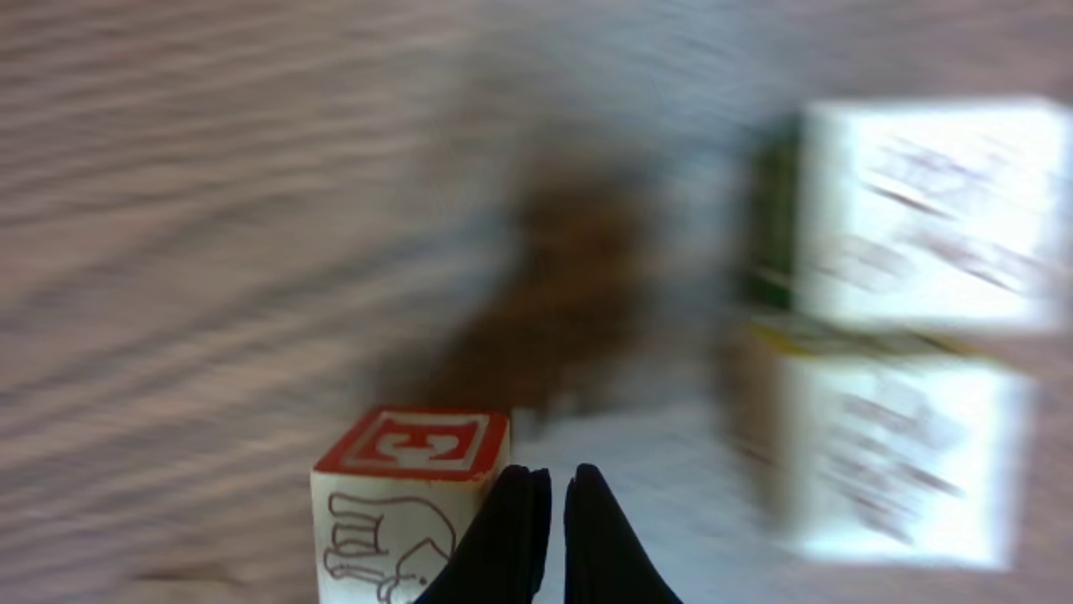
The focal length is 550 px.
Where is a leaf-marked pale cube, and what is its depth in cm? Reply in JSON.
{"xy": [889, 416], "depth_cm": 7.9}
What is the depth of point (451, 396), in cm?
11.6
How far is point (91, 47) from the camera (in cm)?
10.9
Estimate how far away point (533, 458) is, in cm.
11.7
